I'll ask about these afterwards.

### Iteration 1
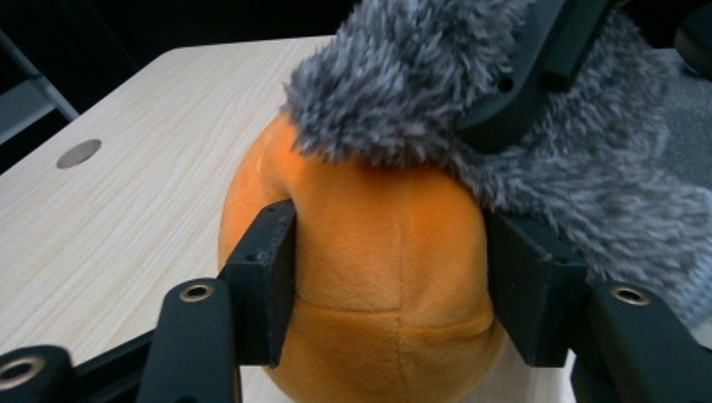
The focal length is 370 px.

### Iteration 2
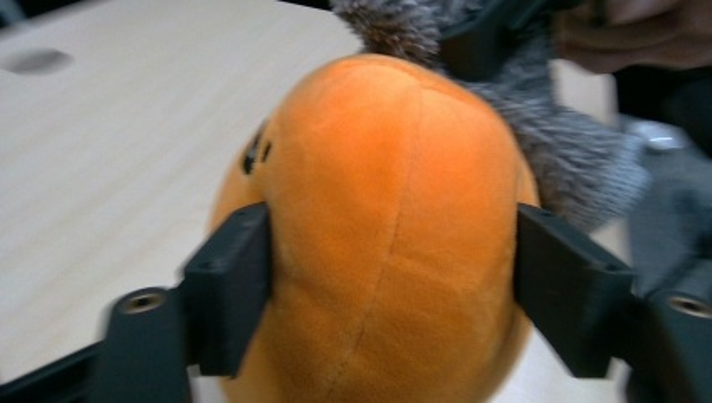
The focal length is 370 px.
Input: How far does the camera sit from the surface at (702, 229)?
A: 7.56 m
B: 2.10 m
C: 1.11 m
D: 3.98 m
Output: C
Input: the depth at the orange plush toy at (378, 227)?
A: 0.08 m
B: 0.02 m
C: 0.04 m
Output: A
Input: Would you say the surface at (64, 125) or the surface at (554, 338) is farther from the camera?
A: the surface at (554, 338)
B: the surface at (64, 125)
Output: B
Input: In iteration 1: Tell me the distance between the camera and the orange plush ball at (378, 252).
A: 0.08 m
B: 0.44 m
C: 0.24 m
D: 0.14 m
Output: A
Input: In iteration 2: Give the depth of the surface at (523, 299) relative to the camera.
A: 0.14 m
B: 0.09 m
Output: B
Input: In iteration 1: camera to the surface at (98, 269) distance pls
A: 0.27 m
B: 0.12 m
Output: A
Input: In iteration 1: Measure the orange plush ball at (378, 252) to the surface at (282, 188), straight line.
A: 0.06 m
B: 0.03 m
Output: B
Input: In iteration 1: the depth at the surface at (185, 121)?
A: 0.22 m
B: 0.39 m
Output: B
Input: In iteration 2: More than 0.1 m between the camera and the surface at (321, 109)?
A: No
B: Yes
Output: A
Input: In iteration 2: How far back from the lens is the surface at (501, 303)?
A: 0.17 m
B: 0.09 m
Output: B
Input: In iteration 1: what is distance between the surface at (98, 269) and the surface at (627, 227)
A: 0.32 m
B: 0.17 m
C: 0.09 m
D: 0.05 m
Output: A
